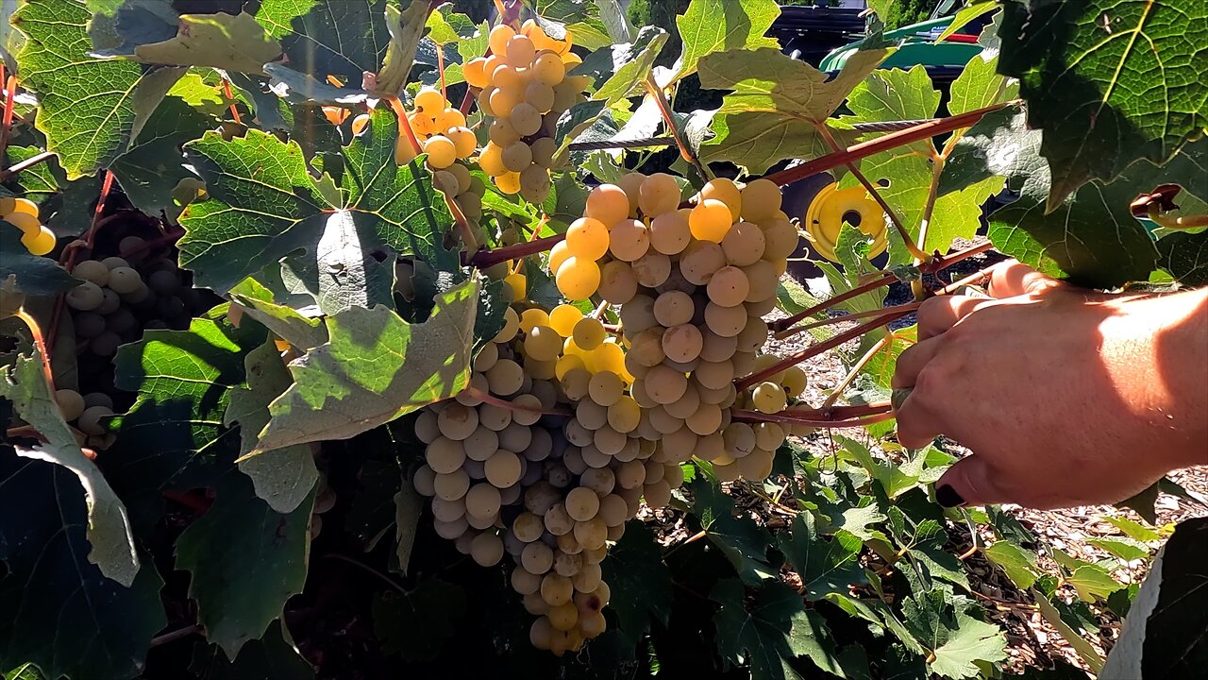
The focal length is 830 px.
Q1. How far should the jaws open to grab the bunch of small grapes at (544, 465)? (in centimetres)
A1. 10.2

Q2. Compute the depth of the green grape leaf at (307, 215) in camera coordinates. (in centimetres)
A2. 30.8

